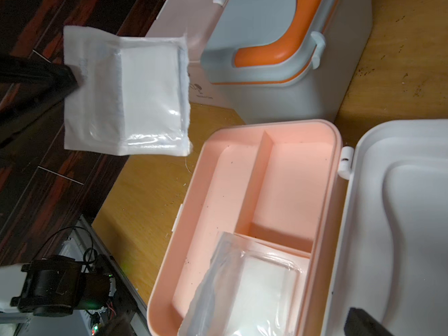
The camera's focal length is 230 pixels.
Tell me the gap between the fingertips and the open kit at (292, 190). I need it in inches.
6 in, roughly.
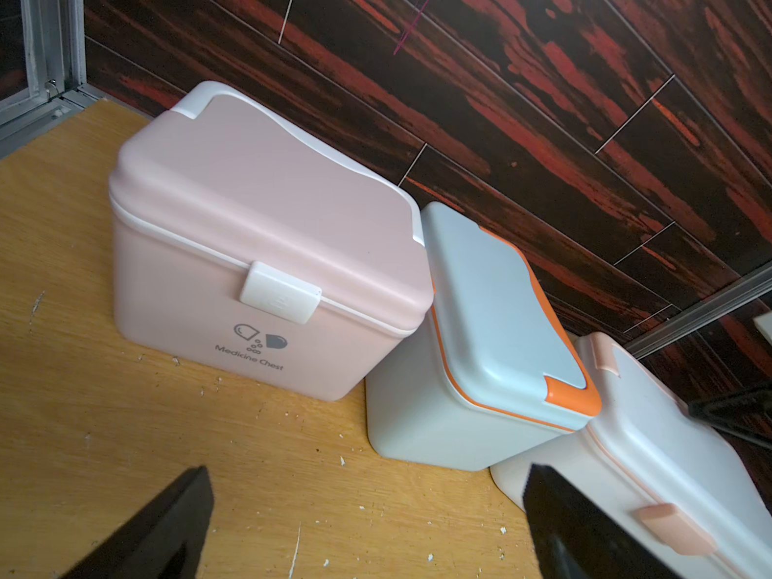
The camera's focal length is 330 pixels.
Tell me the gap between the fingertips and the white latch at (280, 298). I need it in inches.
5 in, roughly.
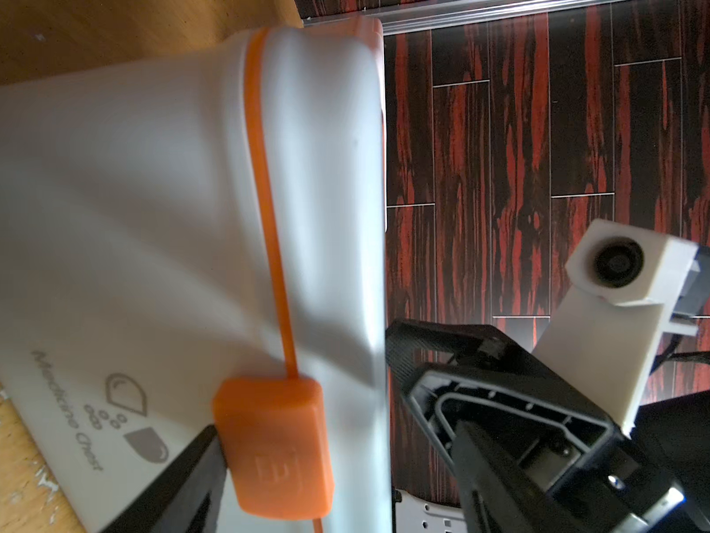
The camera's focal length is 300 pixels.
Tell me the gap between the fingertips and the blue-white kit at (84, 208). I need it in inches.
4 in, roughly.
